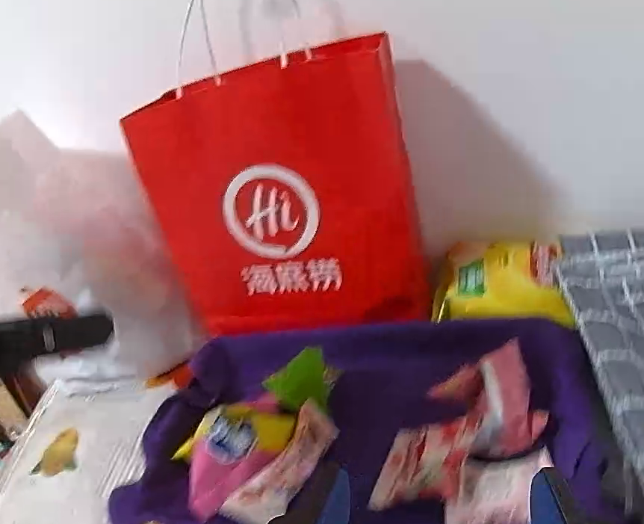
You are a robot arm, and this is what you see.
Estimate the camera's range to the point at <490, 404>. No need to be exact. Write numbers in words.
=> Eleven inches.
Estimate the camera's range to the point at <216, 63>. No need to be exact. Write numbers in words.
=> Seventeen inches.
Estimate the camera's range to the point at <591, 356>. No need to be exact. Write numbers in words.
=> Eleven inches.
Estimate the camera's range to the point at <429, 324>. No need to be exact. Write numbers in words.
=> Fifteen inches.
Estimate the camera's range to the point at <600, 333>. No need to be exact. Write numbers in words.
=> Eleven inches.
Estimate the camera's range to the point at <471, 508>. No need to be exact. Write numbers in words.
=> Ten inches.
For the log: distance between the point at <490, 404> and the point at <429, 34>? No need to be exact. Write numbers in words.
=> Thirteen inches.
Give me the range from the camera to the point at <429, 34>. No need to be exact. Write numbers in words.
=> Fifteen inches.
